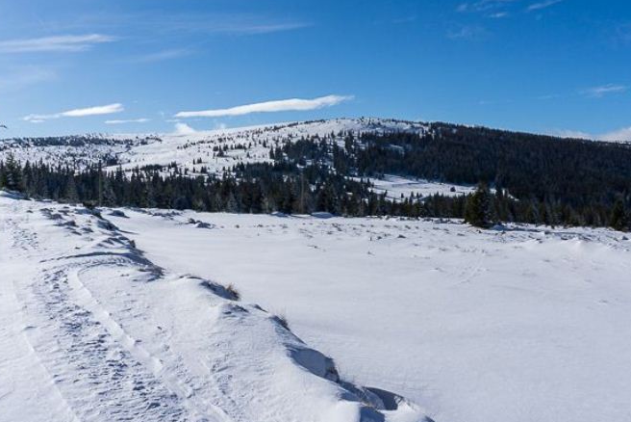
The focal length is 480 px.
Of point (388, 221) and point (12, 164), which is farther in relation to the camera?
point (12, 164)

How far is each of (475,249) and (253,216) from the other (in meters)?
29.7

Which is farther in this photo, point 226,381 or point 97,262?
point 97,262

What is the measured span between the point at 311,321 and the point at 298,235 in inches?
719

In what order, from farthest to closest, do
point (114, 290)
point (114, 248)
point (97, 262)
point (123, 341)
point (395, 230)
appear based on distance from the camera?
1. point (395, 230)
2. point (114, 248)
3. point (97, 262)
4. point (114, 290)
5. point (123, 341)

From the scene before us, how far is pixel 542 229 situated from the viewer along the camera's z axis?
166 feet

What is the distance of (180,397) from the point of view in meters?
4.87

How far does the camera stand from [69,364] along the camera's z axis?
5.63 metres

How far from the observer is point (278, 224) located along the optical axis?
3677cm

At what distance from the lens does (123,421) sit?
4459 millimetres

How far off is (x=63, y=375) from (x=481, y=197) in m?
48.7

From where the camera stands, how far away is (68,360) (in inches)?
226

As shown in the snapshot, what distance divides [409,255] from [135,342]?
16123mm

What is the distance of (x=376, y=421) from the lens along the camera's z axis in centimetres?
425

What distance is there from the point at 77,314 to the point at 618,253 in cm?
2048

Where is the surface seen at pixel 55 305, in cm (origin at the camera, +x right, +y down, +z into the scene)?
(-399, 145, 803)

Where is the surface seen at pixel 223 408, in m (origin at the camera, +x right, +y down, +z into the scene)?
(-0.82, 1.81, 4.66)

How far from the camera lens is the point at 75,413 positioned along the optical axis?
4.59 m

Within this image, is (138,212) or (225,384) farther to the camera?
(138,212)

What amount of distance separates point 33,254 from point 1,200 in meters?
29.3

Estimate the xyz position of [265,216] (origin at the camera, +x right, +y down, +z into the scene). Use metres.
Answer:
(-4.96, 0.49, 51.24)

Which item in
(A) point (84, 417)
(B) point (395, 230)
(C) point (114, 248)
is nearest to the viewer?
(A) point (84, 417)

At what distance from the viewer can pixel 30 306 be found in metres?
8.03
